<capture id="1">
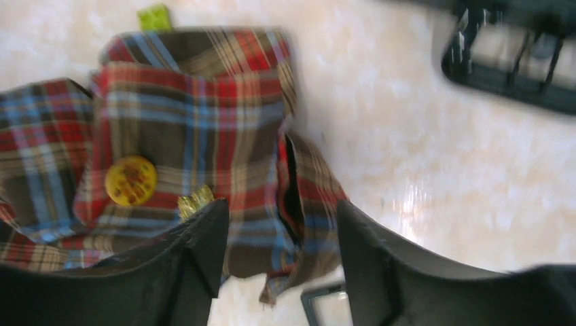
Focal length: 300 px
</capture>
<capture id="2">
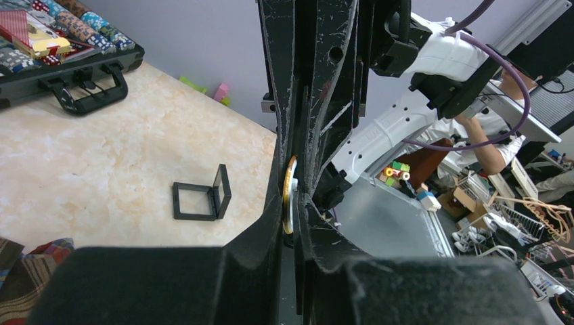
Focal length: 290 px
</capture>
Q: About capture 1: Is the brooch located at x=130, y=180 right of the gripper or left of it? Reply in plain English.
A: Left, as far as I can tell.
